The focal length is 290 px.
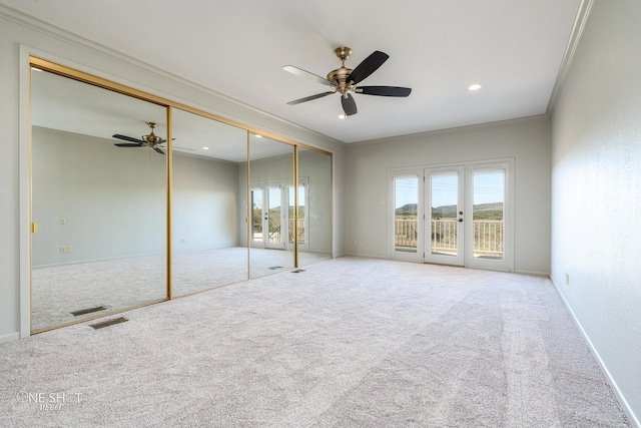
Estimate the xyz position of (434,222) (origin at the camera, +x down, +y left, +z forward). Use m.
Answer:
(0.17, -2.39, 6.16)

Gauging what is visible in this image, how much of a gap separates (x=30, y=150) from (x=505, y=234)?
6.68 meters

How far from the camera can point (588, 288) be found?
2.50m

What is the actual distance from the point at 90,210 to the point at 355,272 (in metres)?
4.03

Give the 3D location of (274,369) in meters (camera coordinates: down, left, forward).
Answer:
(1.10, 0.32, 2.07)

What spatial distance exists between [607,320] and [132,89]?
480 cm

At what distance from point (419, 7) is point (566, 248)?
3167 millimetres

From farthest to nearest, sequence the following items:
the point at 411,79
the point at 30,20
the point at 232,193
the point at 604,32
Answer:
the point at 232,193, the point at 411,79, the point at 30,20, the point at 604,32

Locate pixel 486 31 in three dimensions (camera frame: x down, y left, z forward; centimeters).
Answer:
(-169, -153, 271)

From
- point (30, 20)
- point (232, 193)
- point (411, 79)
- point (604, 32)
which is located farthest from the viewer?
point (232, 193)

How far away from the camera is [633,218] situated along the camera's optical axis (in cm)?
162

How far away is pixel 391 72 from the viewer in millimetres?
3471

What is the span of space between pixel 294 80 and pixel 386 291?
10.0 feet

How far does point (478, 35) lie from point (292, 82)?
6.86ft

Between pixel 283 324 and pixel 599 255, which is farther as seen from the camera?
pixel 283 324

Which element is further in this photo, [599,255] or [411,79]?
[411,79]

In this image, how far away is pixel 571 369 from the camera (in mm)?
2076

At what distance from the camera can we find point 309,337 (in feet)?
8.55

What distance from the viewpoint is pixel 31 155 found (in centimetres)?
265

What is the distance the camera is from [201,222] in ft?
15.4

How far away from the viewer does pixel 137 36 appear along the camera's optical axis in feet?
9.18

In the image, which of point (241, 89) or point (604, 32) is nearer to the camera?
point (604, 32)

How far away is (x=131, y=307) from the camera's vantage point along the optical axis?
3377mm
